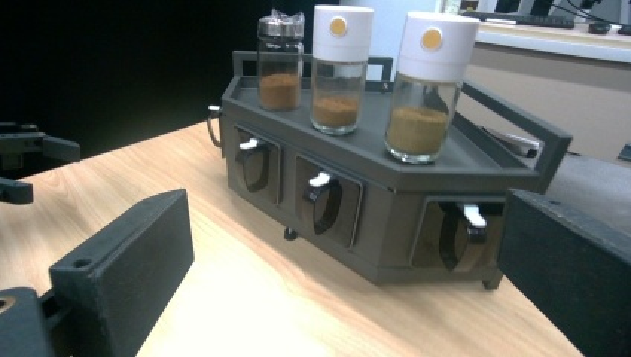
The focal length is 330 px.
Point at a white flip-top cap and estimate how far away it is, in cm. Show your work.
Position in the image: (343, 23)
Endpoints: (314, 31), (369, 35)
Apparent size = sqrt((369 - 314)^2 + (35 - 31)^2) = 55 px
Physical size: about 5.9 cm
Depth = focal length * physical size / apparent size = 330 * 5.9 / 55 = 35.4 cm
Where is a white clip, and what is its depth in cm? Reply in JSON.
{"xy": [319, 182], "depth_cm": 31.6}
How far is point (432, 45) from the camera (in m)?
0.263
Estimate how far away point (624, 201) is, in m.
1.725
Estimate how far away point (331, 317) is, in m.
0.325
